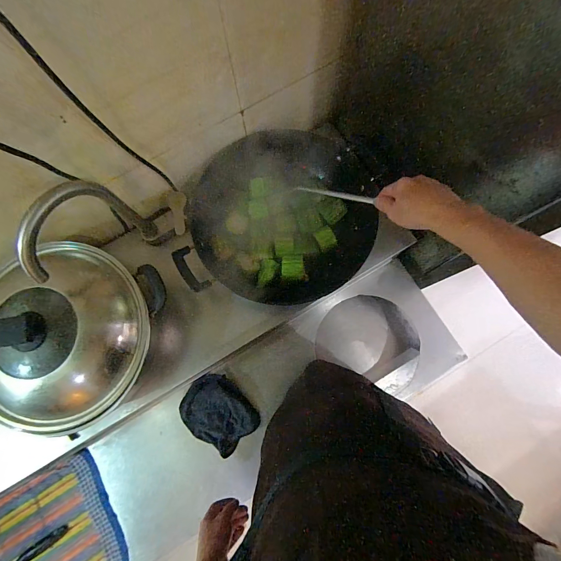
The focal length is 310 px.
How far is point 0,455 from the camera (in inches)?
25.39

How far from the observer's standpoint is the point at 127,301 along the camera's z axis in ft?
1.908

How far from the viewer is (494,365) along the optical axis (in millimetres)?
1205

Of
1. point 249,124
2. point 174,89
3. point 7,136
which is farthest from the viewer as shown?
point 249,124

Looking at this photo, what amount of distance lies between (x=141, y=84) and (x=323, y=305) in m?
0.587

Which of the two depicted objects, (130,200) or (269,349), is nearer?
(130,200)

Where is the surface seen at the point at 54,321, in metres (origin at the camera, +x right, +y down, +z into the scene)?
(-0.378, 0.068, 0.520)

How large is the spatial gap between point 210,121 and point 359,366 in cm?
70.5

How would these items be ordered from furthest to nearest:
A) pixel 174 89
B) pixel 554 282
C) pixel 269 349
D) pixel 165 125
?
pixel 269 349, pixel 165 125, pixel 174 89, pixel 554 282

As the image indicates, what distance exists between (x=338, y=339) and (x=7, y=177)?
772mm

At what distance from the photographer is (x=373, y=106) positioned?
61.0cm

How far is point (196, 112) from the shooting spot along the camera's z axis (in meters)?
0.555

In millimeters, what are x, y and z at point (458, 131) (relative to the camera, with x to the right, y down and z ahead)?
(296, -248, 516)

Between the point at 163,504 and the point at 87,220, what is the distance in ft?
2.193

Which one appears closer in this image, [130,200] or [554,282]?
[554,282]

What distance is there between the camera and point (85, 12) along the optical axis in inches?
14.18

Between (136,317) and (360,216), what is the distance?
0.501 metres

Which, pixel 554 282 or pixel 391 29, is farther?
pixel 391 29

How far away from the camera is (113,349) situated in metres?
0.557

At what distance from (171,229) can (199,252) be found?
0.108m

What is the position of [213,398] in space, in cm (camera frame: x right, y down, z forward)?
(-16.0, 28.2, 74.2)

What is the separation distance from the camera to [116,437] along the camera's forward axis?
2.470ft

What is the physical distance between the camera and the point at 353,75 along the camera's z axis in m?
0.599
